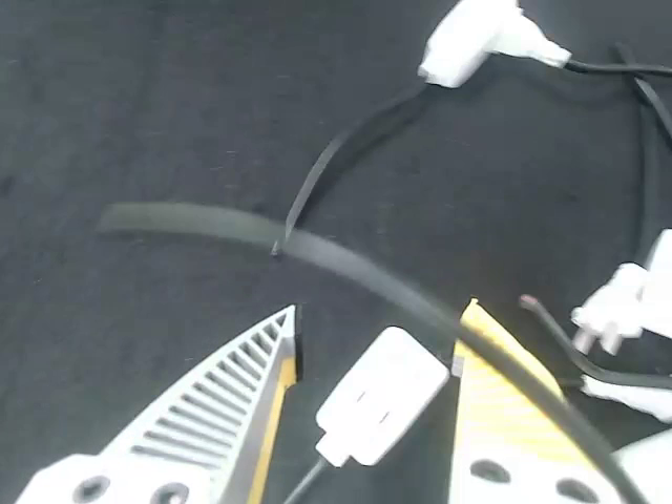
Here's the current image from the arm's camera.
Q1. Give the depth of the spot at pixel (447, 285) relative to the camera. Round it.
A1. Roughly 9 inches from the viewpoint.

Q2. Give the depth of the spot at pixel (505, 460) relative to the camera. Round it.
A2. Roughly 3 inches from the viewpoint.

Q3. Give the depth of the spot at pixel (396, 216) relative to the camera. Round it.
A3. Roughly 9 inches from the viewpoint.

Q4. Give the depth of the spot at pixel (488, 149) relative to the camera. Round it.
A4. Roughly 10 inches from the viewpoint.

Q5. Give the depth of the spot at pixel (350, 236) relative to the camera. Round it.
A5. Roughly 9 inches from the viewpoint.

Q6. Give the depth of the spot at pixel (25, 205) relative to the camera. Round it.
A6. Roughly 9 inches from the viewpoint.

Q7. What is the distance between the camera and the spot at pixel (444, 466)? Round it.
A7. Looks like 8 inches.

Q8. If you stretched a string from the spot at pixel (447, 285) straight to the spot at pixel (444, 466), how long would it be? Round it.
A8. Just about 3 inches.

